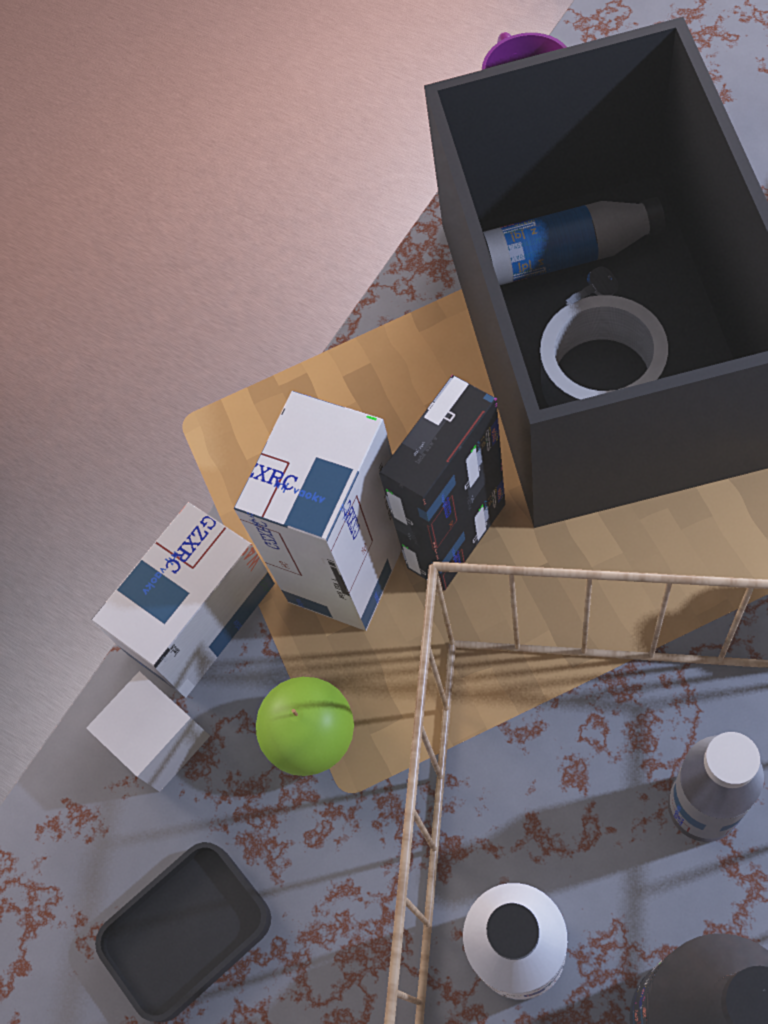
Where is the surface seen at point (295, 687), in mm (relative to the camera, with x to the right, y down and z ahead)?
(-62, 123, 843)

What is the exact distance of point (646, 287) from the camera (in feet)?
3.297

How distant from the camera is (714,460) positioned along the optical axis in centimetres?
89.3

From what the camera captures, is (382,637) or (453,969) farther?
(382,637)

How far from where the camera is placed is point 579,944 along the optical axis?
80.7 centimetres

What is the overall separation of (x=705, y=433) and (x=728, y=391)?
2.18 inches

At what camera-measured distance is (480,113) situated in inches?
36.79

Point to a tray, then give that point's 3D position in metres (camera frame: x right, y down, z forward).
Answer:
(182, 932), at (-0.140, 0.292, 0.840)

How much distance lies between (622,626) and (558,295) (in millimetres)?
294

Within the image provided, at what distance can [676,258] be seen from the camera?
1013mm

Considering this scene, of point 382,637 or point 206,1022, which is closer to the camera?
point 206,1022

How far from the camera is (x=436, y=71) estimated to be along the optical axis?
7.746 feet

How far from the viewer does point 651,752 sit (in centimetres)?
85.2

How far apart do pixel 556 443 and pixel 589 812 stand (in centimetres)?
25.8

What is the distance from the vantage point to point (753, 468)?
922mm

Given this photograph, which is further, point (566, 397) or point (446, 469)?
point (566, 397)

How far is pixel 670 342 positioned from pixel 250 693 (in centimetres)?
43.7

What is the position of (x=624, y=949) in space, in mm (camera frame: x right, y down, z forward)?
(160, 290, 802)
